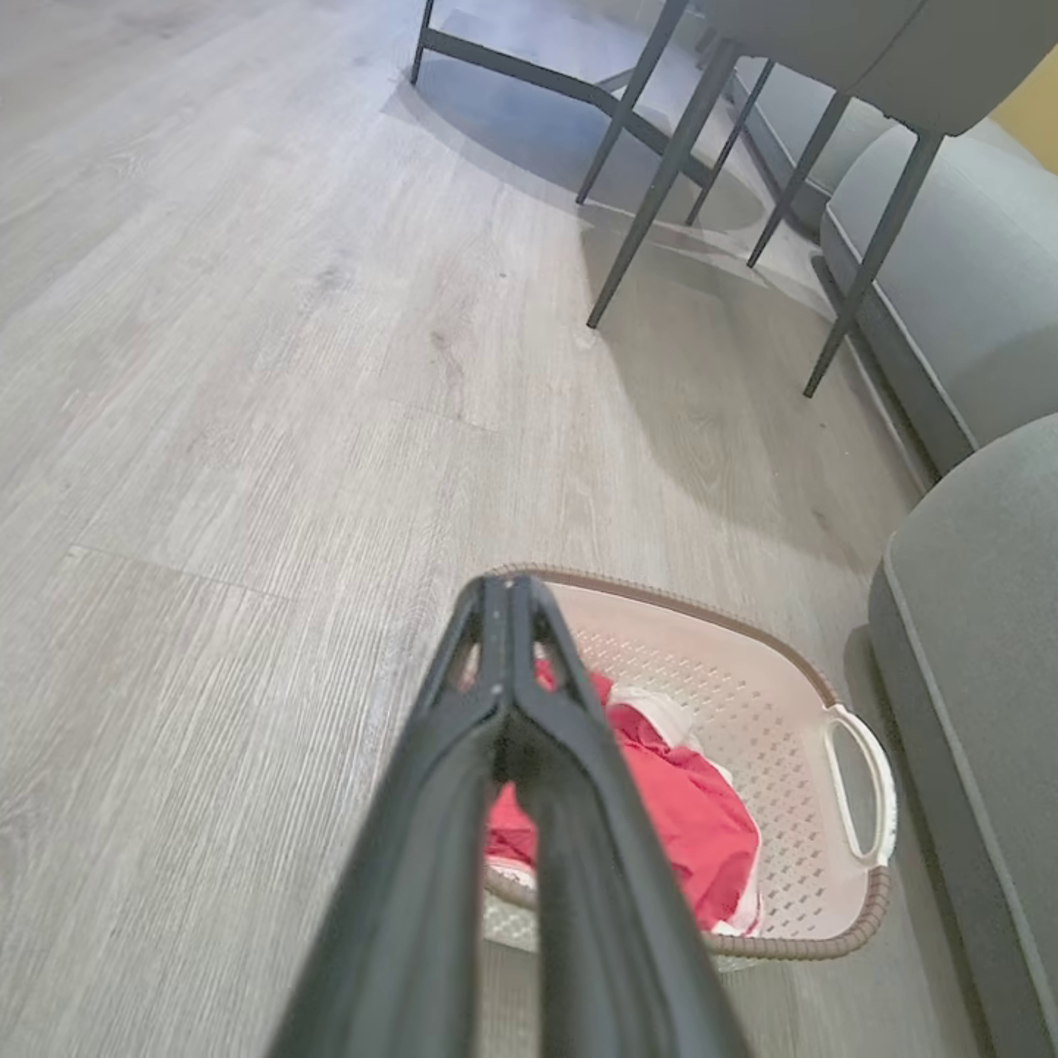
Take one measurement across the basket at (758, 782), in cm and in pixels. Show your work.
Actual span ≈ 25.0 cm
Edge pixels: (653, 591), (850, 950)
Apparent span = √((850 − 653)² + (950 − 591)²) = 409 px
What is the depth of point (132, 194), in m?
0.962
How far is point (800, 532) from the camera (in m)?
0.914
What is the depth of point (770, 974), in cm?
52.2
